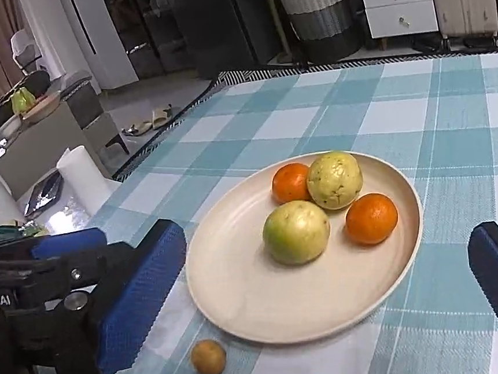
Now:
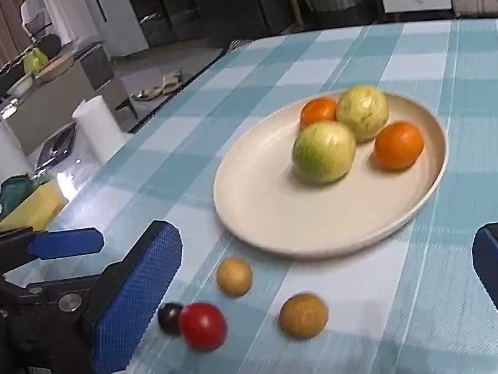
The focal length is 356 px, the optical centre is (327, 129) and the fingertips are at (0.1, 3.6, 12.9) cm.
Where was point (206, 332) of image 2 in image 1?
out of view
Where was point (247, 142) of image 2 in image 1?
[218, 214]
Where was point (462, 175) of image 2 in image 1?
[440, 247]
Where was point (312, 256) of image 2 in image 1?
[282, 342]
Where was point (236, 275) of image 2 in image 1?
[209, 358]
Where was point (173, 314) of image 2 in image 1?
out of view
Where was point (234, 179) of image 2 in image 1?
[205, 257]
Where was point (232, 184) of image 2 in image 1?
[203, 263]
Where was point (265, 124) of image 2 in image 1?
[236, 193]
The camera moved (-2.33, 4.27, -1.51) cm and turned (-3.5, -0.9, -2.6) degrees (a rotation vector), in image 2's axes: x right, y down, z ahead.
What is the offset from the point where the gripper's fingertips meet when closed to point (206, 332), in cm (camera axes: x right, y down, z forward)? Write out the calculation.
Match in image 1: out of view, so can't triangulate
Depth ≈ 18.6 cm
Right of the camera ≈ -7.5 cm
Down from the camera ≈ 12.6 cm
Offset = (right, down, depth) - fingertips = (-7.5, 12.6, 18.6) - (0.1, 3.6, 12.9) = (-7.6, 9.0, 5.7) cm
Is that point where the fingertips would close? no
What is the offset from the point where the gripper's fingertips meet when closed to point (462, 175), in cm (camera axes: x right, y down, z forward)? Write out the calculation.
Match in image 1: (440, 247)
Lens distortion: too large to triangulate
Depth ≈ 27.8 cm
Right of the camera ≈ 11.2 cm
Down from the camera ≈ 3.8 cm
Offset = (right, down, depth) - fingertips = (11.2, 3.8, 27.8) - (0.1, 3.6, 12.9) = (11.1, 0.2, 14.9) cm
Is that point where the fingertips would close? no
